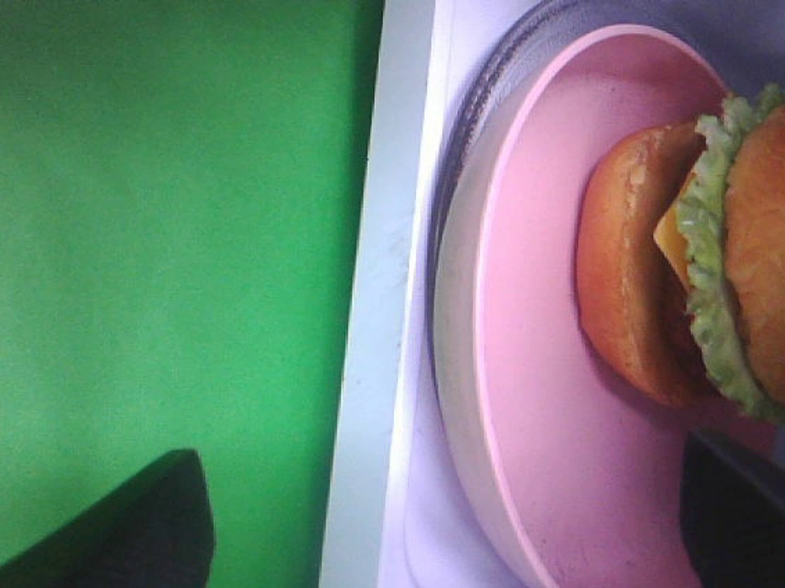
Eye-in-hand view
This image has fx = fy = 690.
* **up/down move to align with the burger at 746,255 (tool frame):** 12 mm up.
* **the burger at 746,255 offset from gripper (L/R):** 94 mm to the right.
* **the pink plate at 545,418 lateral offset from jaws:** 40 mm to the right.
